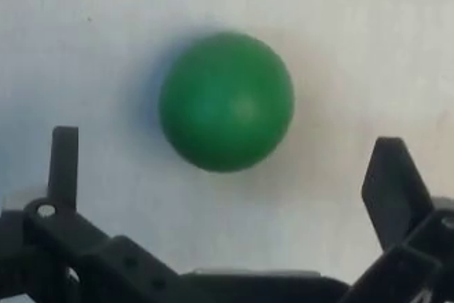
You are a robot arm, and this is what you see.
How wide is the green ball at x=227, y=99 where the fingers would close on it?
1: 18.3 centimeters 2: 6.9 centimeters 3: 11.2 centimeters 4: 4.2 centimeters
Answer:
4: 4.2 centimeters
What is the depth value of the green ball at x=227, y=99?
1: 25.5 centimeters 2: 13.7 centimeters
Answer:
1: 25.5 centimeters
